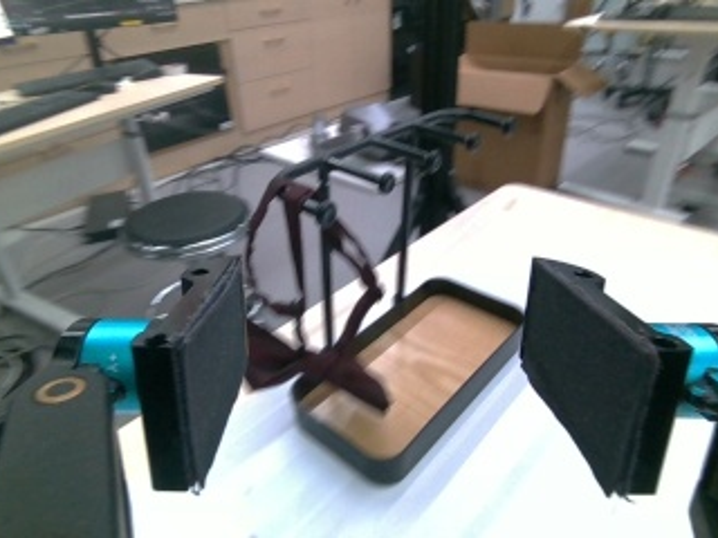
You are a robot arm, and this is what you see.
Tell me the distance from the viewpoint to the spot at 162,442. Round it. 7 centimeters
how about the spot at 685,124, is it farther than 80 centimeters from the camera yes
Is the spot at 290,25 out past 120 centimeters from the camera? yes
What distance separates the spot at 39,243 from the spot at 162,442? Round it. 230 centimeters
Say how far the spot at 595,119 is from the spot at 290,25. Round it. 193 centimeters
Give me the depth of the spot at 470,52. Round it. 218 centimeters
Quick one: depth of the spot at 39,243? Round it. 196 centimeters
